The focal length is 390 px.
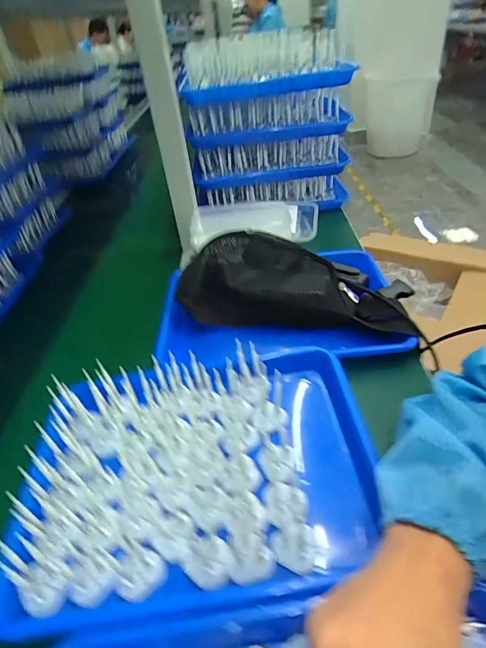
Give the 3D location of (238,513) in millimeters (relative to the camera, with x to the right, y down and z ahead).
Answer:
(-4, 166, 343)

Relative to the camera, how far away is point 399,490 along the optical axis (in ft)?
0.979

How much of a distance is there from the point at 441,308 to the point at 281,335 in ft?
3.109

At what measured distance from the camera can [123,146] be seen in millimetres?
1545

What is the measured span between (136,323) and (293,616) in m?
0.707

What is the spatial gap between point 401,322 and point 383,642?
36.6 centimetres

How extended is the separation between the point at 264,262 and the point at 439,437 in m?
0.337

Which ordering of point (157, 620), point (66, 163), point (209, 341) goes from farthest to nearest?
point (66, 163) → point (209, 341) → point (157, 620)

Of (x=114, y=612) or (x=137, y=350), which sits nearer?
(x=114, y=612)

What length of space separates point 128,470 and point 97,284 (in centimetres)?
60.8

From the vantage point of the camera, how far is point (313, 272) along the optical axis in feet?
1.840

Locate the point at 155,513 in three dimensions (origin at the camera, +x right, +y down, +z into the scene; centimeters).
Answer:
(-7.9, 17.2, 35.5)

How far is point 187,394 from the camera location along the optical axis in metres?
0.447

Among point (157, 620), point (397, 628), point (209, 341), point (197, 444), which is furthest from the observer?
point (209, 341)

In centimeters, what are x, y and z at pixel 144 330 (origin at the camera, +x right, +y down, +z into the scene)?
(-22.6, 1.5, 89.9)

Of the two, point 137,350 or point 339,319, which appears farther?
point 137,350

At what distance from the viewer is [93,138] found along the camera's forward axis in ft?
4.071

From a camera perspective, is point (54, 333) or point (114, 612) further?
point (54, 333)

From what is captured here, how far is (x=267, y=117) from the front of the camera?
0.785 m

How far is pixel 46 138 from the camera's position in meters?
1.129

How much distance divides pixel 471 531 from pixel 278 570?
14.6cm

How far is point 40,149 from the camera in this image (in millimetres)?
1124

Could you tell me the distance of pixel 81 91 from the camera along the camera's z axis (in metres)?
1.326
